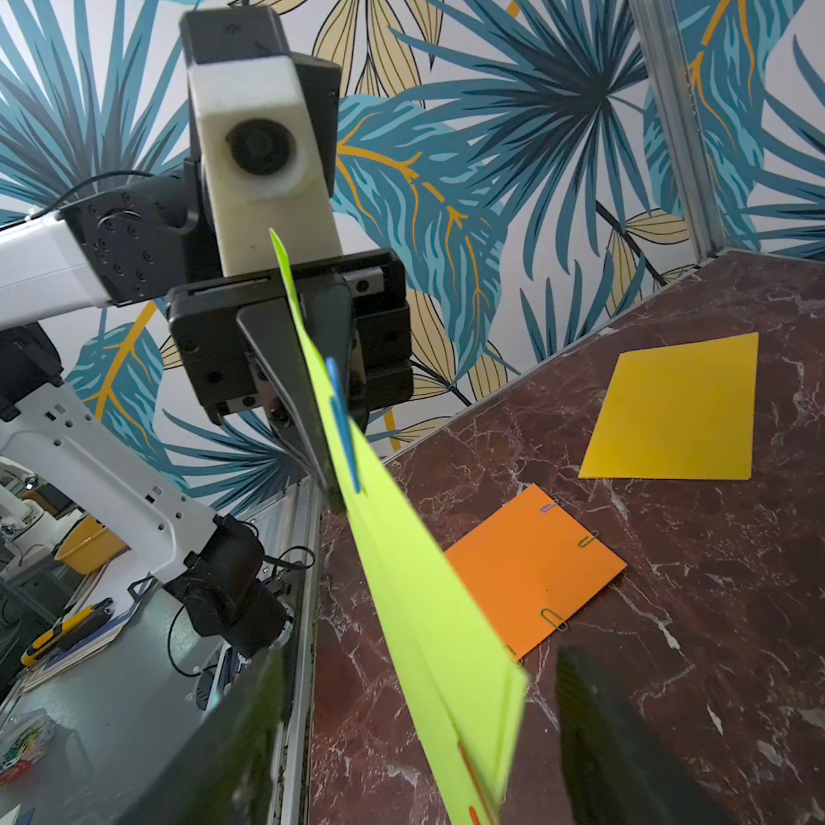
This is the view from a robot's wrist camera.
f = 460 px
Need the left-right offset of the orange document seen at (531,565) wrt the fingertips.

Best guess: 10.4 centimetres to the right.

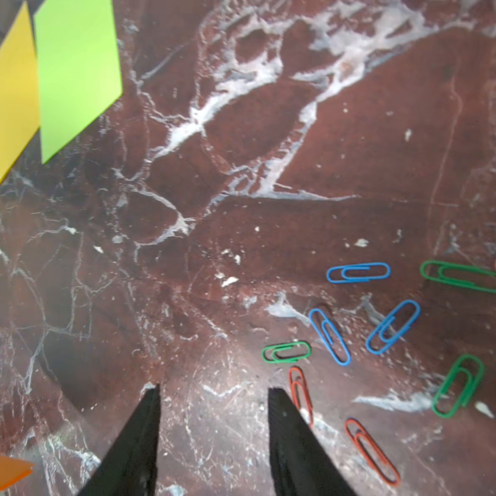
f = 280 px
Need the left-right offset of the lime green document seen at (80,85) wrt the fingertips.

Best guess: 14.6 centimetres to the left.

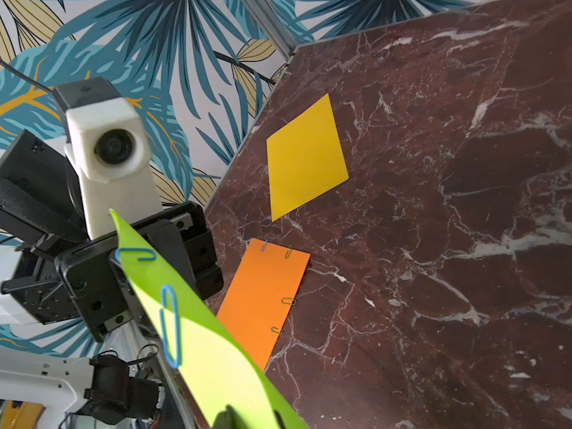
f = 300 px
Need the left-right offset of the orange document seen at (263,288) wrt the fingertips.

Best guess: 2.6 centimetres to the right.

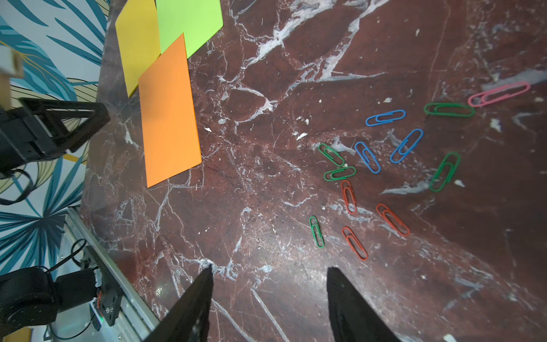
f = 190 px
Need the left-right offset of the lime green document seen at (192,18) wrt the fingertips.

Best guess: 12.4 centimetres to the left.

